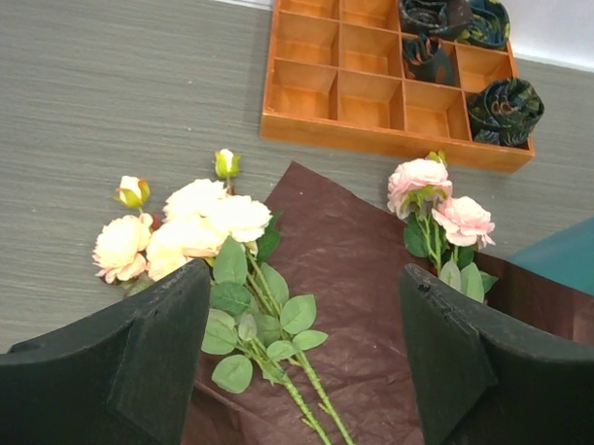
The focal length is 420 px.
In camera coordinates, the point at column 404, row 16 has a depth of 0.561 metres.
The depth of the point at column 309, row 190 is 0.496 metres.
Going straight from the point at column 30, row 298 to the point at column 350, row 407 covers 0.323 metres.
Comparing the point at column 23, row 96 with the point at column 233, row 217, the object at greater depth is the point at column 23, row 96.
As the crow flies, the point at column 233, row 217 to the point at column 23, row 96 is 0.302 metres.
